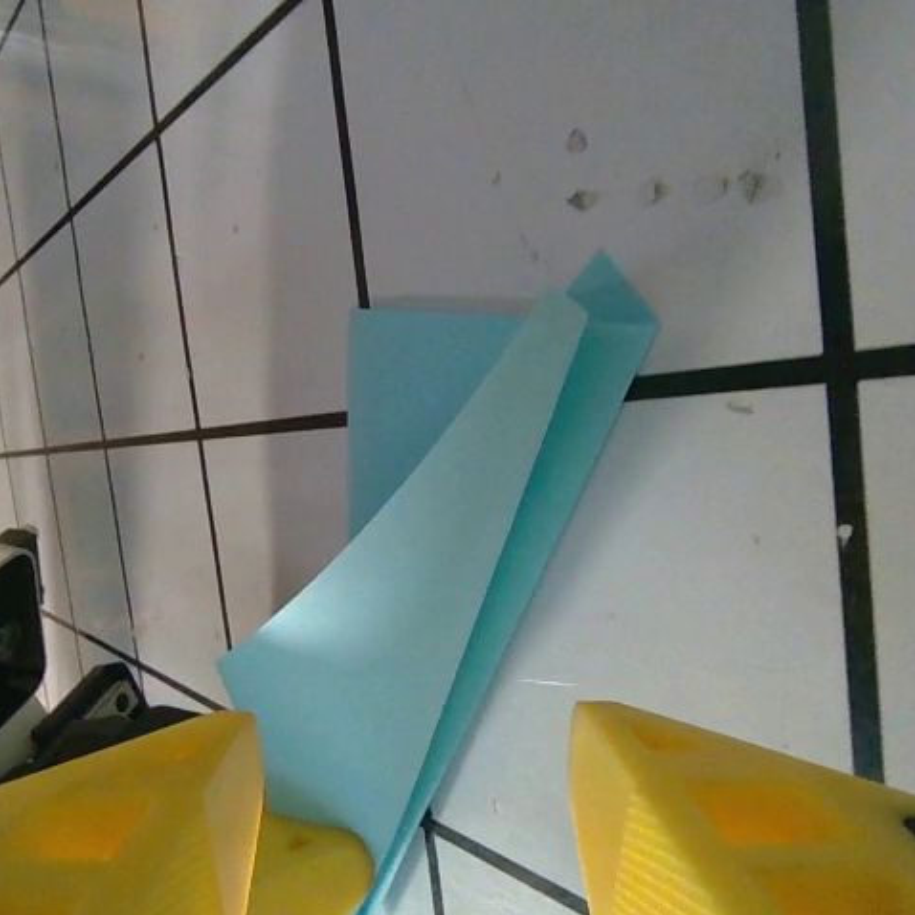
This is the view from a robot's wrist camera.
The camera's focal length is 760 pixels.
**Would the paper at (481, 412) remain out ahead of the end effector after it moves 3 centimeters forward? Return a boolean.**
true

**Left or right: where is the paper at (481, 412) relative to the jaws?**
right

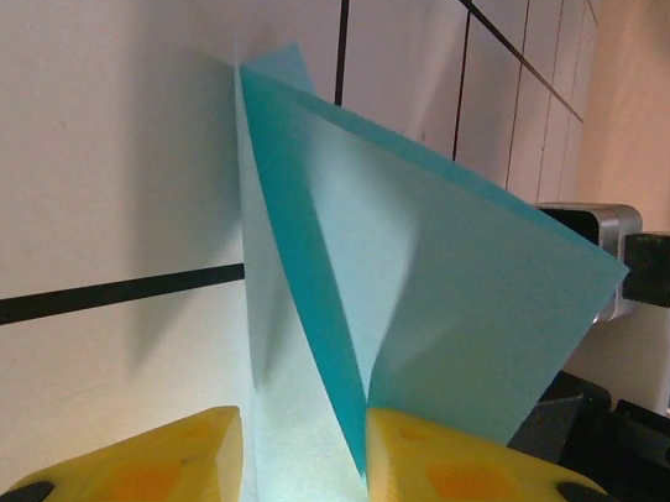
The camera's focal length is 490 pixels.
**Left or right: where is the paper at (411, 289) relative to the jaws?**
right

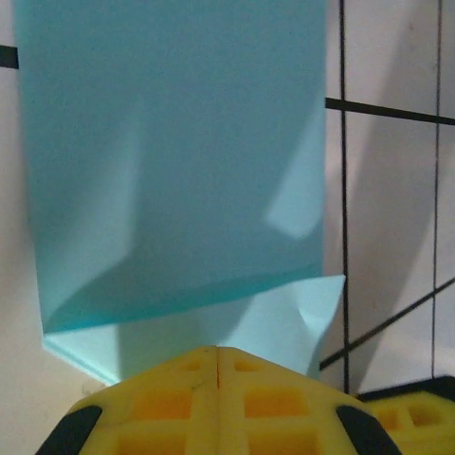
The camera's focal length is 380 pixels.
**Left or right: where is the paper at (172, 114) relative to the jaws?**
left

